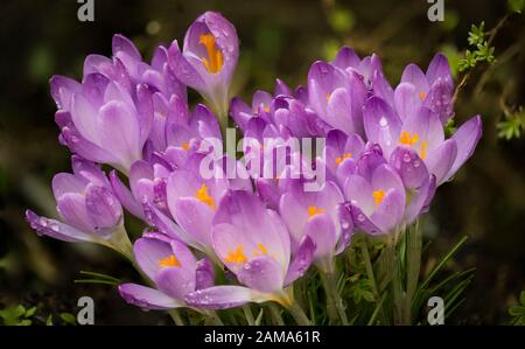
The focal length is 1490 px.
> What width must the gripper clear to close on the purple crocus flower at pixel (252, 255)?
4.3 cm
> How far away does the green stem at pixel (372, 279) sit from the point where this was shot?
66.4 cm
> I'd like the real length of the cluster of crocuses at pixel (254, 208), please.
19.4 cm
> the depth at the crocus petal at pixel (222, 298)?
60.4 cm
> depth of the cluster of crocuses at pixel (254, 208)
59.7 cm
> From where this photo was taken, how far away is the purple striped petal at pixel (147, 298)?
61.9 cm
